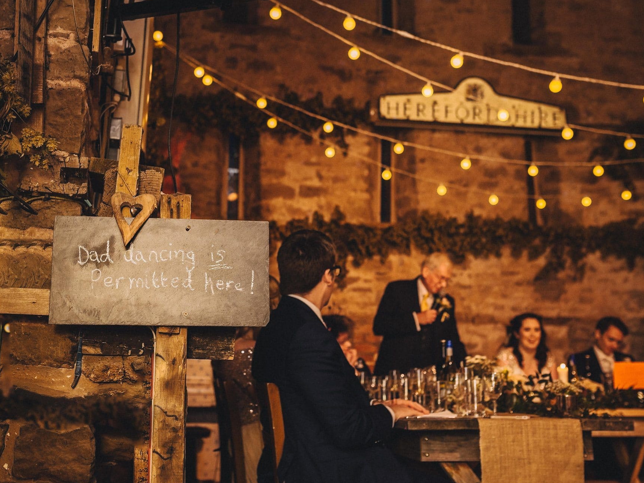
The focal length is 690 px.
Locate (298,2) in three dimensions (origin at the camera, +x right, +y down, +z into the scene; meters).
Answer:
(-0.23, -2.38, 6.91)

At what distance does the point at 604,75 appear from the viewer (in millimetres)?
7478

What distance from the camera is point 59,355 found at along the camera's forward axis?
2241mm

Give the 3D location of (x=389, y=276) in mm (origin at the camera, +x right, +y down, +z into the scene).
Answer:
(661, 344, 6771)

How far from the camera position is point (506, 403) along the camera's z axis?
3.40 metres

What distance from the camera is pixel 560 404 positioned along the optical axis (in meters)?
3.07

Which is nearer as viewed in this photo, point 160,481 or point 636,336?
point 160,481

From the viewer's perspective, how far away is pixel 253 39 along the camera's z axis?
685 cm

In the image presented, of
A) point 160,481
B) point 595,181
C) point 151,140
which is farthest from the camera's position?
point 595,181

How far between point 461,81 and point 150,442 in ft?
18.8

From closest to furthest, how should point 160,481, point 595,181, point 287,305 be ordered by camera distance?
1. point 160,481
2. point 287,305
3. point 595,181

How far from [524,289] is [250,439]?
14.0ft

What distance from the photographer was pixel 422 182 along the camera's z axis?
704 centimetres

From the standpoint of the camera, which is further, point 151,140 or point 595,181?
point 595,181

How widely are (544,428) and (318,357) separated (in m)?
1.09

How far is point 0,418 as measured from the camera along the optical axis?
2218 millimetres

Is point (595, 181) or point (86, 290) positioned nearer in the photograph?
point (86, 290)

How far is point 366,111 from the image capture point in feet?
22.8

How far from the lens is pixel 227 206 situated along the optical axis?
675cm

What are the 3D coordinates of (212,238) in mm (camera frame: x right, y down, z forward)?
(-335, -8, 2146)

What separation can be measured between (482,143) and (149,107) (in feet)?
11.2

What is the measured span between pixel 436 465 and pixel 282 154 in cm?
405

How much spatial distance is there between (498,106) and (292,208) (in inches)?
94.0
